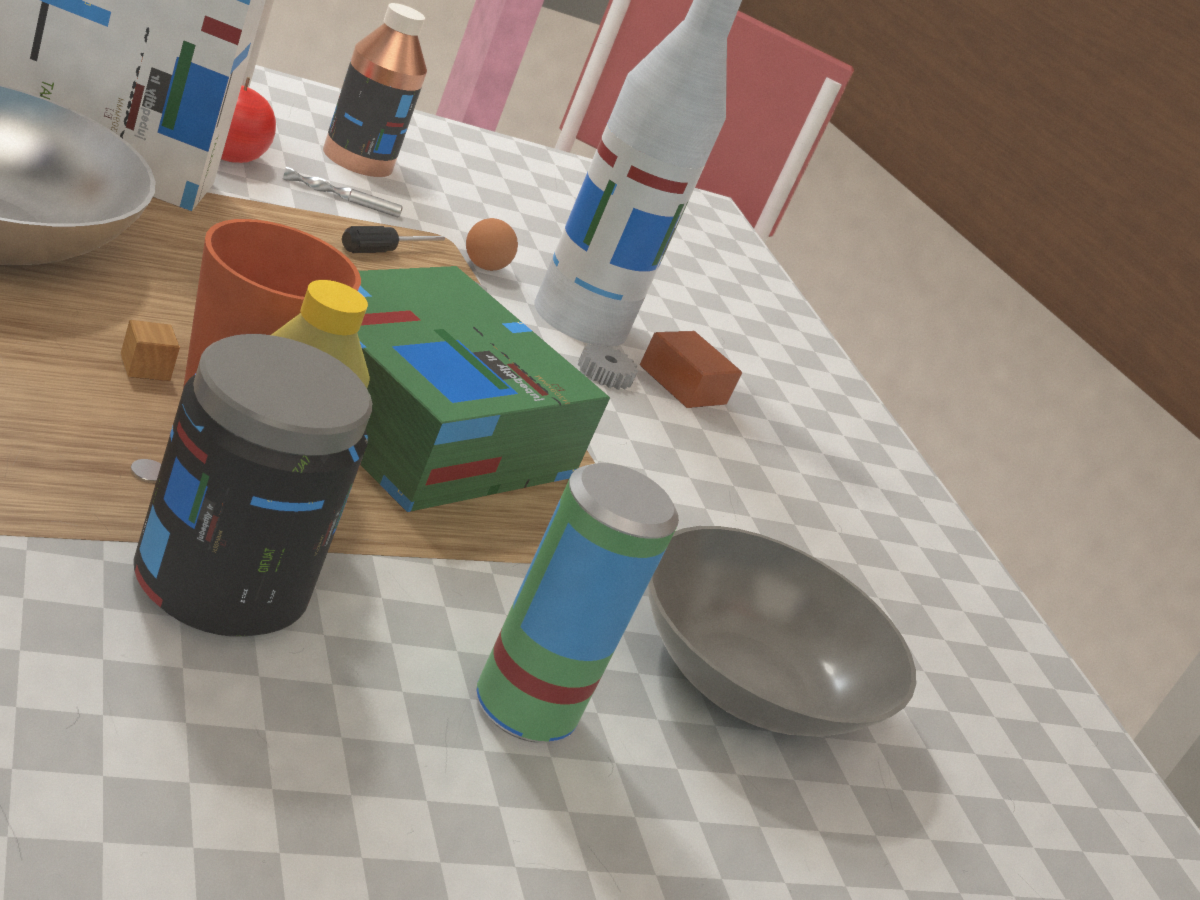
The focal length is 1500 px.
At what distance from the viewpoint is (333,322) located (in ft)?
2.38

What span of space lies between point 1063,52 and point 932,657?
4319 mm

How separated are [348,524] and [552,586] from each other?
0.18 m

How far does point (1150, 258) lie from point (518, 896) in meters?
4.25

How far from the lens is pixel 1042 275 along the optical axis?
481.4 cm

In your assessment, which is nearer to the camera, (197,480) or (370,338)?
(197,480)

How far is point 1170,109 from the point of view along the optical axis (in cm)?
445.2

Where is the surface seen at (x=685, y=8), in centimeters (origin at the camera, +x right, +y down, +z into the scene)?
(14.2, -73.1, 249.1)

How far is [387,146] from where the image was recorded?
1215 millimetres

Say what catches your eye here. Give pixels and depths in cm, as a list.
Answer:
- ball (491, 244): 112.9 cm
- block (690, 368): 108.2 cm

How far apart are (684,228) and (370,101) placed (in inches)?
13.71

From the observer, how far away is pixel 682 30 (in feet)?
3.38

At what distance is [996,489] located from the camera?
3.44 metres

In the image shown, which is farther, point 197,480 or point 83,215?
point 83,215

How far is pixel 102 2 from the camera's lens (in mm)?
978

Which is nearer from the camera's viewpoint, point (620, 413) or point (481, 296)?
point (481, 296)

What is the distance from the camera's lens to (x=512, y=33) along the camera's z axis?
129.75 inches

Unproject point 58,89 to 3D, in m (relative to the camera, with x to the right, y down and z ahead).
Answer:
(-0.363, -0.241, 1.007)
